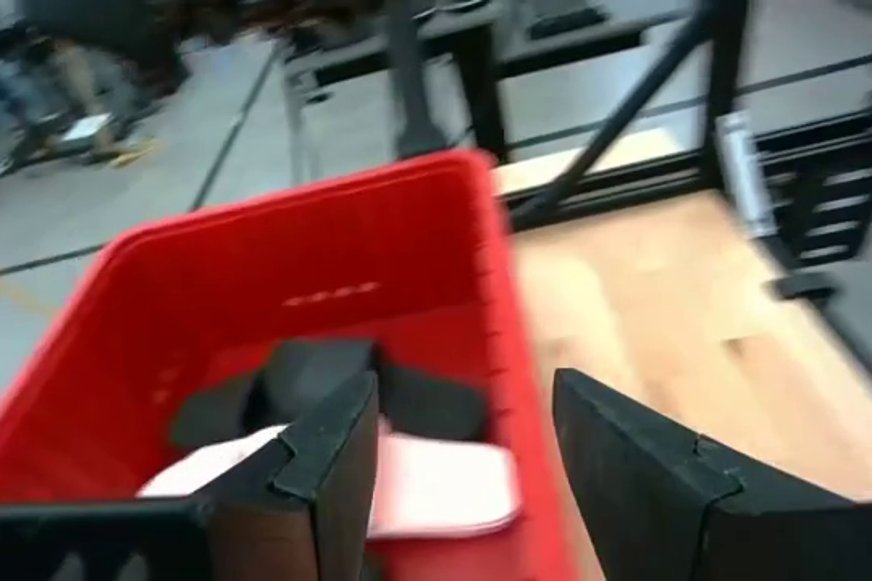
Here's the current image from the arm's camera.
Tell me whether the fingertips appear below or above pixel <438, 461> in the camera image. above
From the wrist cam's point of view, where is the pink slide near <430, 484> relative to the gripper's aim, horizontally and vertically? 0.0 centimeters to the left; 25.5 centimeters down
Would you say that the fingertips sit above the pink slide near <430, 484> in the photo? yes
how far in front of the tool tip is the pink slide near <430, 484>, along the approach approximately 27.5 centimeters
